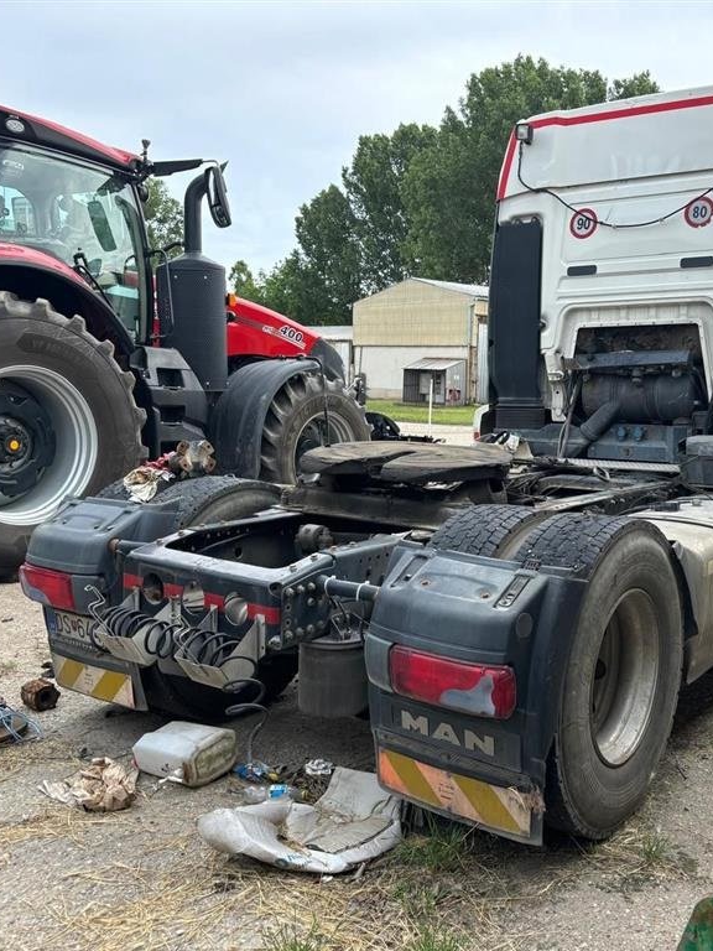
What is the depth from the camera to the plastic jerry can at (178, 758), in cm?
344.1
